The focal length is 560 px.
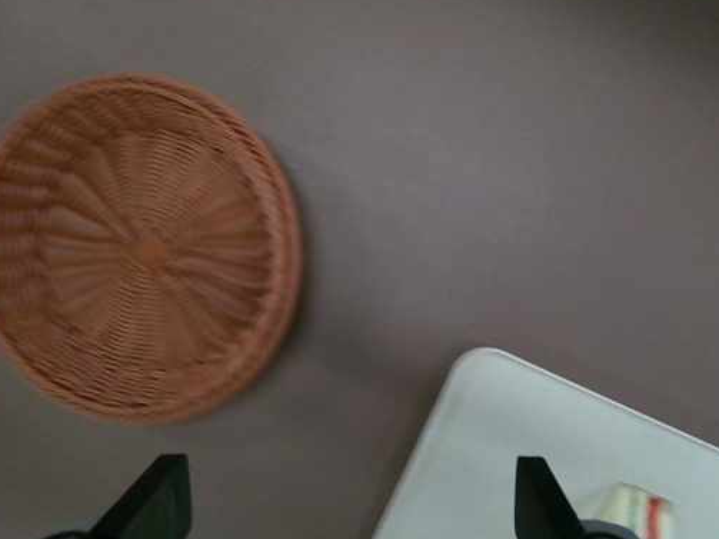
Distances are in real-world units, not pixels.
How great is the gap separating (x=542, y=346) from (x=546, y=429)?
7.6cm

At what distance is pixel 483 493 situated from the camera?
0.50 m

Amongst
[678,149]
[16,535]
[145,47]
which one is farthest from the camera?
[16,535]

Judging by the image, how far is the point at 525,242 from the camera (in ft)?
1.59

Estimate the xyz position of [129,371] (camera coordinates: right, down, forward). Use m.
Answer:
(-0.210, 0.093, 0.520)

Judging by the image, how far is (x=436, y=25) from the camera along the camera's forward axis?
48.8 cm

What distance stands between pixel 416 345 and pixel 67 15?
1.445ft

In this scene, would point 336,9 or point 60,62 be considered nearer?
point 336,9

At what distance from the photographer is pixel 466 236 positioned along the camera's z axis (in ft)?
1.61

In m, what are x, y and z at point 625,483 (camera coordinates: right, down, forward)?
(0.241, 0.194, 0.479)

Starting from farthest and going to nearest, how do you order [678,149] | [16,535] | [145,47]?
1. [16,535]
2. [145,47]
3. [678,149]

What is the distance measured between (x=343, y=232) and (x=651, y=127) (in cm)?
28.4

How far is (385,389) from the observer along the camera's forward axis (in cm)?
50.7

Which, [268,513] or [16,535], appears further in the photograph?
[16,535]

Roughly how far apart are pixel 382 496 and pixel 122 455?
0.832 ft

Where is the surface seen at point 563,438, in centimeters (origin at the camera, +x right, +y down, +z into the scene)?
(18.5, 15.3, 48.5)

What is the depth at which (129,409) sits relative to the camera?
0.48 meters

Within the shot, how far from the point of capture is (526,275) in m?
0.49

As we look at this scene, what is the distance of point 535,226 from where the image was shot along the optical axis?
0.48 meters

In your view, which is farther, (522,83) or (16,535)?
(16,535)

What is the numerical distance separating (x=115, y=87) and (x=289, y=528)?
420 millimetres

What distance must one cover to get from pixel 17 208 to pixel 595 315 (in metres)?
0.52

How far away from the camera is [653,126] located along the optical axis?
0.47 m
